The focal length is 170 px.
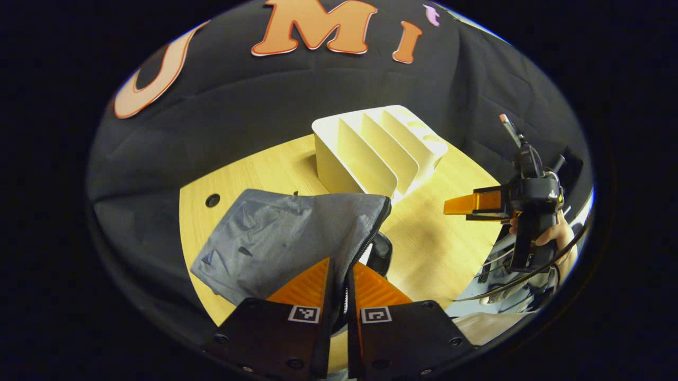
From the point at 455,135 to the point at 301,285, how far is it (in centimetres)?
145.4

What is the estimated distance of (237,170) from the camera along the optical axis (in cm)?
53.2

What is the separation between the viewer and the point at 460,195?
495mm

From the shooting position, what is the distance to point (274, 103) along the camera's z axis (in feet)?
1.433

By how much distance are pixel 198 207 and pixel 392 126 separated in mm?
722

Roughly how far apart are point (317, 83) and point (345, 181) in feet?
1.332

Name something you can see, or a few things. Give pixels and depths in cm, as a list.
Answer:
- schoolbag (275, 237): 33.9 cm
- table (428, 244): 39.2 cm
- bookshelf (371, 153): 39.2 cm

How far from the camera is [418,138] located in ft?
1.485

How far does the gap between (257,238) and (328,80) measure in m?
0.593

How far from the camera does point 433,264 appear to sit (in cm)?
35.4

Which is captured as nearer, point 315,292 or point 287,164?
point 315,292

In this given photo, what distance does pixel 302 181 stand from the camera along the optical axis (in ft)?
1.706

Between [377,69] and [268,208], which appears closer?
[268,208]

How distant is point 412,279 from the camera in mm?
332

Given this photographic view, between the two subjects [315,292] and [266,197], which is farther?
[266,197]

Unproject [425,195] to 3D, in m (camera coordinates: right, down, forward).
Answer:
(0.283, 0.008, 0.494)

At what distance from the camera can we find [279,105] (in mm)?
456

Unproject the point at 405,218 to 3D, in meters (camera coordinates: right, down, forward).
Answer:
(0.188, 0.079, 0.440)
